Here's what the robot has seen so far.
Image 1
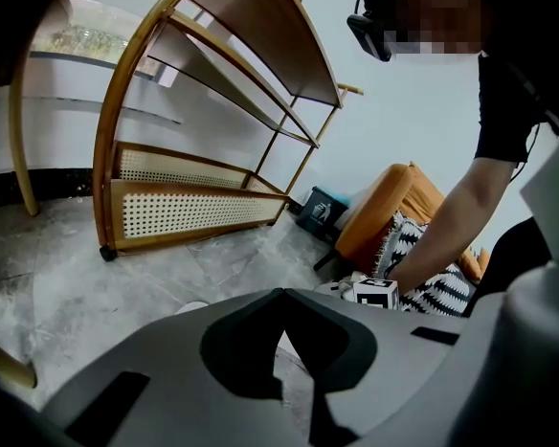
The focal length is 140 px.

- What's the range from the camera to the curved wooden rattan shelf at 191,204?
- 30.8 cm
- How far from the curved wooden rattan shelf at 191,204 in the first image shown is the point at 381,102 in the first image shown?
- 141.6 cm
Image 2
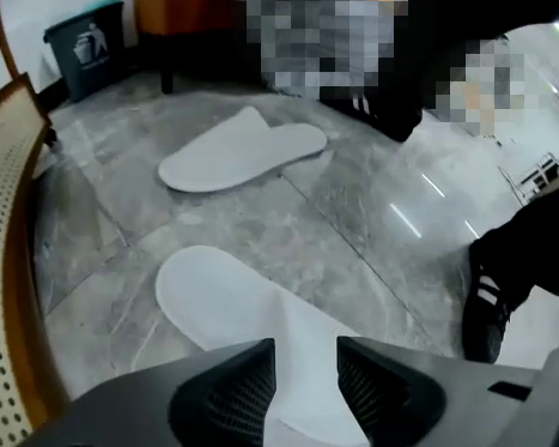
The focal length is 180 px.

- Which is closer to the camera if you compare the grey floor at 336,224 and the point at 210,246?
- the point at 210,246
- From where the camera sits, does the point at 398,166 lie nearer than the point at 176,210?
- no
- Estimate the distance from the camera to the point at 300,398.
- 12.1 cm
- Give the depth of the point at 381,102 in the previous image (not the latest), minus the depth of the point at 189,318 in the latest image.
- 62.0 cm
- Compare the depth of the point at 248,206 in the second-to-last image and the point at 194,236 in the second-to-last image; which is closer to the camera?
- the point at 194,236 in the second-to-last image
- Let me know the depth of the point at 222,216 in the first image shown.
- 41.3 cm
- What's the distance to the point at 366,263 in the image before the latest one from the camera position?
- 46.4 cm
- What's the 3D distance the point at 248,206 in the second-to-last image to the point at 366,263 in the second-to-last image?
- 46.5 cm
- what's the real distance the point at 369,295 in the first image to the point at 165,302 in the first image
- 37.5 cm
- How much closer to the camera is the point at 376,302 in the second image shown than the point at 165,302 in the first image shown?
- 4.9 cm
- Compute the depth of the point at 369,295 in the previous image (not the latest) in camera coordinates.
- 18.9 cm
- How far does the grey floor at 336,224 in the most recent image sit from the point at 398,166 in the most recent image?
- 25.5 cm
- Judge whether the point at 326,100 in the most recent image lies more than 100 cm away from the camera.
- no
